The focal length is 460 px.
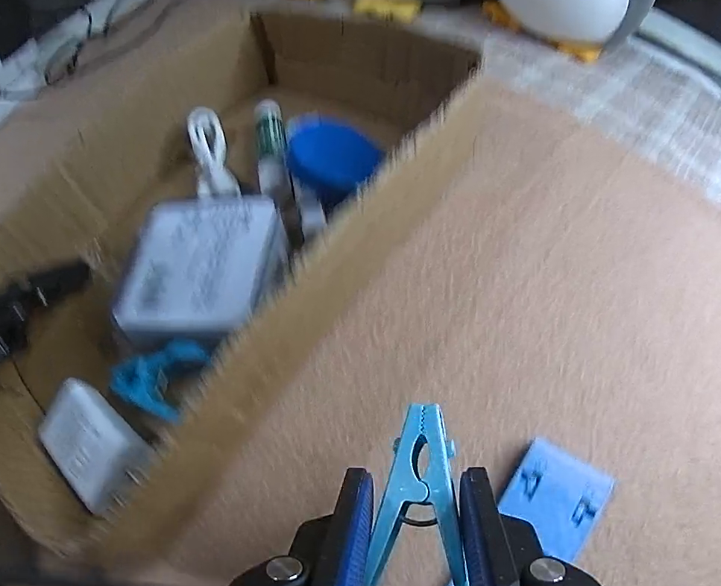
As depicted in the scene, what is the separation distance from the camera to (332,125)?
21.8 cm

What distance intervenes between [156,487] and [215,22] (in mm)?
428

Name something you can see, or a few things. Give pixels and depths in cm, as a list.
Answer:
- bench [672,331]: 17.5 cm
- clothespin [415,495]: 10.7 cm
- light blue card [561,506]: 14.2 cm

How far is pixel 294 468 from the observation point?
17.0 cm

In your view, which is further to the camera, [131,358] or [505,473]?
[131,358]

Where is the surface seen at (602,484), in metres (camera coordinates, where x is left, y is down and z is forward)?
(-0.090, 0.069, 0.143)

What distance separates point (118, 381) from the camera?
7.04 inches

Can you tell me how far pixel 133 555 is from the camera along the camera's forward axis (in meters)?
0.131

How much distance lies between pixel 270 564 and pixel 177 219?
0.169 m

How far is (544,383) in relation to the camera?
0.567ft

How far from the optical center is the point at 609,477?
0.472 ft

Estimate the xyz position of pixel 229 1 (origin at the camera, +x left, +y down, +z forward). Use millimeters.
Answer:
(148, -318, 411)

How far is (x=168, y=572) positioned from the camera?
0.154 metres

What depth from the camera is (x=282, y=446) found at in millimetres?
175

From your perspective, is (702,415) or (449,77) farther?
(449,77)

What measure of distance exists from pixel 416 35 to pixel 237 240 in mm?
132

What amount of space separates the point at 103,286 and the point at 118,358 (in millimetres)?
50
